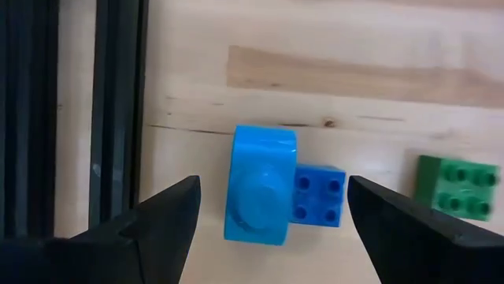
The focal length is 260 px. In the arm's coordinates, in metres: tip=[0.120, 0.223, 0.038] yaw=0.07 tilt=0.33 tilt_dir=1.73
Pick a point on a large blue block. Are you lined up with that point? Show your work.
Large blue block: pixel (261, 196)
Spot straight below the gripper: (276, 186)
Gap right in the picture ≈ -0.006 m
Gap up in the picture ≈ -0.005 m
Picture right, in the arm's axes = (cos(yaw), sin(yaw)) = (cos(0.07), sin(0.07)) = (0.998, 0.070)
Picture up, in the arm's axes = (-sin(yaw), cos(yaw)) = (-0.070, 0.998)
Move = gap right × picture right + gap up × picture up = -0.006 × (0.998, 0.070) + (-0.005) × (-0.070, 0.998) = (-0.006, -0.005) m
Goal = tip + move = (0.120, 0.223) + (-0.006, -0.005) = (0.114, 0.218) m
Length of the move = √((-0.006)² + (-0.005)²) = 0.008 m
Lined up (within 0.02 m)? 0.008 < 0.02, so yes
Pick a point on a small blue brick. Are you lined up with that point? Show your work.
Small blue brick: pixel (320, 196)
Spot straight below the gripper: (276, 186)
Gap right in the picture ≈ 0.025 m
Gap up in the picture ≈ -0.010 m
Picture right, in the arm's axes = (cos(yaw), sin(yaw)) = (cos(0.07), sin(0.07)) = (0.998, 0.070)
Picture up, in the arm's axes = (-sin(yaw), cos(yaw)) = (-0.070, 0.998)
Move = gap right × picture right + gap up × picture up = 0.025 × (0.998, 0.070) + (-0.010) × (-0.070, 0.998) = (0.026, -0.008) m
Goal = tip + move = (0.120, 0.223) + (0.026, -0.008) = (0.146, 0.215) m
Length of the move = √(0.026² + (-0.008)²) = 0.027 m
Lined up (within 0.02 m)? 0.027 ≥ 0.02, so no
